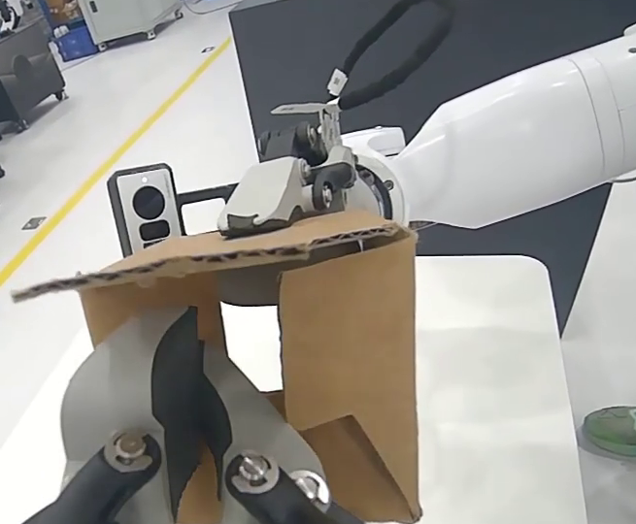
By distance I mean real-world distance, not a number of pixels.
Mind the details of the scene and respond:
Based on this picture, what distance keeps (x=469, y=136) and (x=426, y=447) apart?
267mm

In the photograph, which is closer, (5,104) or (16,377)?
(16,377)

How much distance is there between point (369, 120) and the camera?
1062 mm

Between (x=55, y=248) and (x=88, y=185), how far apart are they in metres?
0.64

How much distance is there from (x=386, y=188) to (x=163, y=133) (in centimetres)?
304.3

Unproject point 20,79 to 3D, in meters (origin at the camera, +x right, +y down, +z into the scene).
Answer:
(-2.408, -1.561, 3.631)

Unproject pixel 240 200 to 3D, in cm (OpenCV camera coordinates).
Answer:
(-2.5, -2.0, 15.8)

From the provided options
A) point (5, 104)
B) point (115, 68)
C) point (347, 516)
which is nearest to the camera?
point (347, 516)

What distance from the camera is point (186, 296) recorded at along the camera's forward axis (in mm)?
119

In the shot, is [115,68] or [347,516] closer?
[347,516]

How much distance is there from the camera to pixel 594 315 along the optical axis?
4.778 feet

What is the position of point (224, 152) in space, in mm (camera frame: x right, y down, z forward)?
(-506, -599, 2635)

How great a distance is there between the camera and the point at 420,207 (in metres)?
0.34

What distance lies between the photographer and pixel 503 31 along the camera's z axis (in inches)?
36.67

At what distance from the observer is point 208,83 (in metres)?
3.60

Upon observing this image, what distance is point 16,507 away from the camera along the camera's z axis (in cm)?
40.2

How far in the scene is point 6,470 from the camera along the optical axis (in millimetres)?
438

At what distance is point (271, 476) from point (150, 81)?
14.555 feet

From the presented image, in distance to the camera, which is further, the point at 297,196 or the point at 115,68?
the point at 115,68

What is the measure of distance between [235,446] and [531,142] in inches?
11.81

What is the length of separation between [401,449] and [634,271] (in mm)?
1714

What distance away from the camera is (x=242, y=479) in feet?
0.26

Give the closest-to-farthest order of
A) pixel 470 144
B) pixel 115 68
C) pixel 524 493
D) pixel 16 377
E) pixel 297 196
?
pixel 297 196 → pixel 470 144 → pixel 524 493 → pixel 16 377 → pixel 115 68
